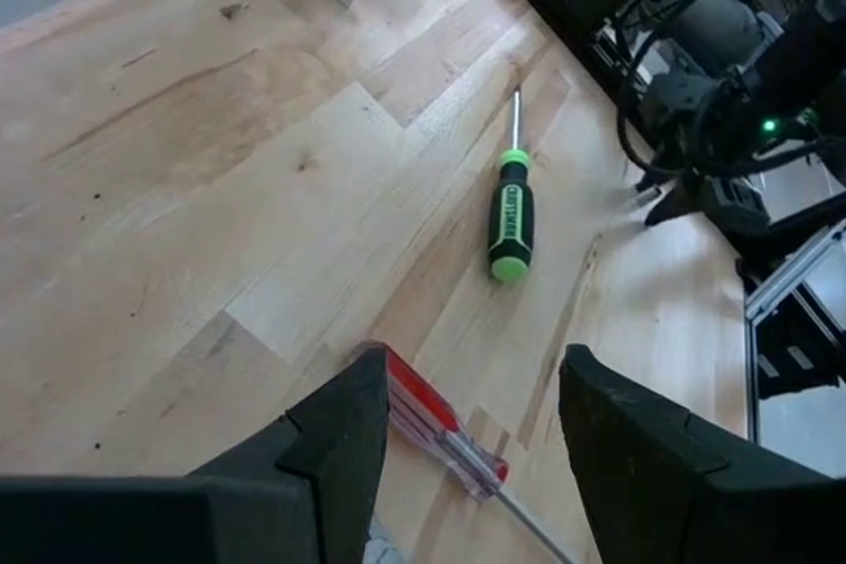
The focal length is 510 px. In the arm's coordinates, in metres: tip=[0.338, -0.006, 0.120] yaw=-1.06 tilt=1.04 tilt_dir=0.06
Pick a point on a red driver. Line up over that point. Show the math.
Red driver: pixel (444, 431)
Going straight down, the gripper lands at: (262, 474)
Offset right in the picture ≈ 0.075 m
Offset up in the picture ≈ 0.024 m
Picture right, in the arm's axes = (cos(yaw), sin(yaw)) = (cos(-1.06), sin(-1.06)) = (0.489, -0.872)
Picture up, in the arm's axes = (-sin(yaw), cos(yaw)) = (0.872, 0.489)
Move = offset right * picture right + offset up * picture up = 0.075 * (0.489, -0.872) + 0.024 * (0.872, 0.489) = (0.058, -0.054) m
Goal = tip + move = (0.338, -0.006) + (0.058, -0.054) = (0.396, -0.060) m
Length of the move = sqrt(0.058^2 + (-0.054)^2) = 0.079 m
Lined up before moving (within 0.02 m)? 0.079 >= 0.02, so no
